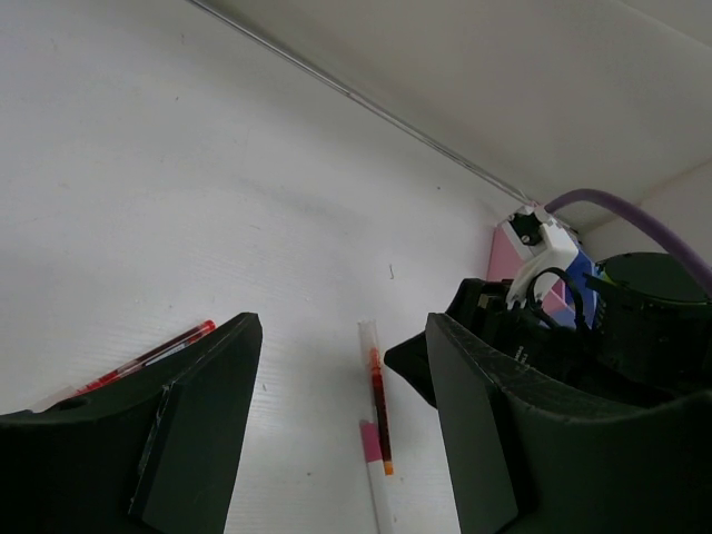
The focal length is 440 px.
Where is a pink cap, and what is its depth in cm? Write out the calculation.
Position in the image: (369, 428)
Edge pixels: (368, 422), (374, 460)
Apparent size = √((374 - 368)² + (460 - 422)²) = 38 px
True size ≈ 3.1 cm
Depth = focal length · true size / apparent size = 440 · 3.1 / 38 = 35.9 cm
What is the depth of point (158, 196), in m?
0.351
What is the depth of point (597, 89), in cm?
64.8
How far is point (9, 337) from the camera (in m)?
0.251
